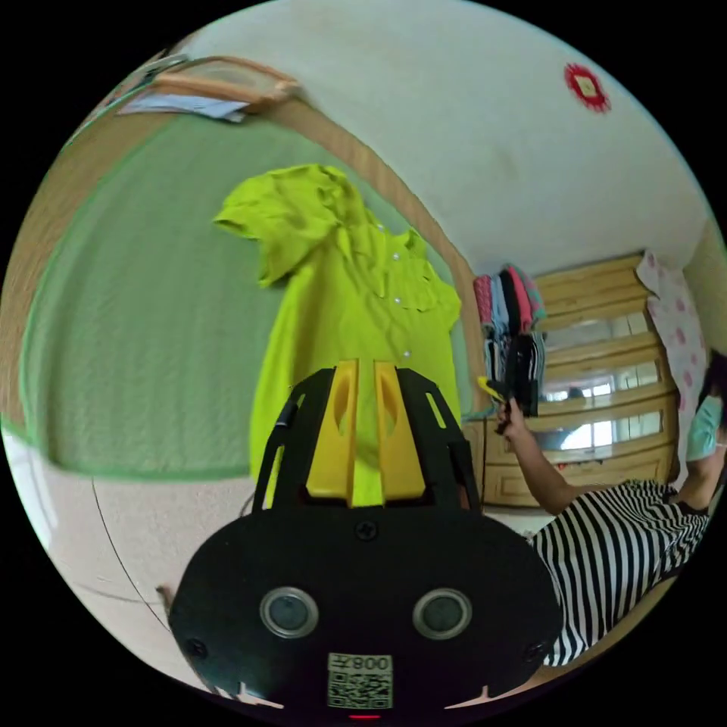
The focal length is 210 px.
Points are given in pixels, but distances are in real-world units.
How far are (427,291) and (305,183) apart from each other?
1.554 feet

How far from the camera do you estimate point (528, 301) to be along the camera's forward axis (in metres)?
1.146

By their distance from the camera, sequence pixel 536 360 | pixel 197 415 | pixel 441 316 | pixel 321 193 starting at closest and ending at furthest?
pixel 197 415 → pixel 321 193 → pixel 441 316 → pixel 536 360

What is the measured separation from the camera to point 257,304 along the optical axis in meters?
0.283

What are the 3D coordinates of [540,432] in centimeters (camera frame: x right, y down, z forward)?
(154.6, 55.9, 146.4)

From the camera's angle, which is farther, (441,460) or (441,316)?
(441,316)

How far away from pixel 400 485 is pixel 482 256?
183.4 centimetres

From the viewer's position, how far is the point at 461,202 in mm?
894

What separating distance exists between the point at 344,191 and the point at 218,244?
1.066 feet

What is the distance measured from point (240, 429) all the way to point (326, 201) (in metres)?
0.446

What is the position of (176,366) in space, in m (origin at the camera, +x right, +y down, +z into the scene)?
(-0.226, -0.004, 0.193)

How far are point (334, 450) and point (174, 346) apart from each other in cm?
25.6

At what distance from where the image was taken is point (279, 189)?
281mm

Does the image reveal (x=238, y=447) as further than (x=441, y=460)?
Yes

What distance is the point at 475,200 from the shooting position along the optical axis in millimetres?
853

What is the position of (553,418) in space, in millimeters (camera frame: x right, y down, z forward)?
(1621, 420, 1381)

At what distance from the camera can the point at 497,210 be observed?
2.913 feet

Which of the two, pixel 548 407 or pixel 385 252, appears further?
pixel 548 407

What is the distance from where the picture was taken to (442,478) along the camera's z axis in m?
0.064

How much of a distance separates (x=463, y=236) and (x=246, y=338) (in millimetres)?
1510

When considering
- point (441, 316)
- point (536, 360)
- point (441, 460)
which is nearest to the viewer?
point (441, 460)

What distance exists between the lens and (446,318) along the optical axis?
732 mm

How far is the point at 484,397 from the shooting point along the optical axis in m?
1.084
